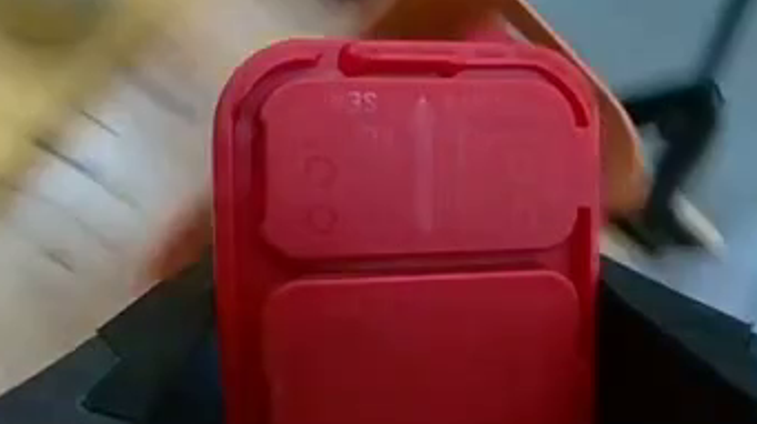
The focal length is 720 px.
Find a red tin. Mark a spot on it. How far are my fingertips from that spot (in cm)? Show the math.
Where the fingertips would meet: at (404, 272), depth ≈ 10.9 cm
Red tin: at (407, 269), depth ≈ 8.0 cm
Ahead = object depth - fingertip depth = 8.0 - 10.9 = -2.9 cm
Right of the fingertips ≈ -0.2 cm
Down from the fingertips ≈ -0.5 cm
Total distance = √(ahead² + right² + down²) = √((-2.9)² + (-0.2)² + (-0.5)²) = 2.9 cm
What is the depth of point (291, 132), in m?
0.08
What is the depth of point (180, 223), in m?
0.32
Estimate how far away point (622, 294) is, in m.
0.08
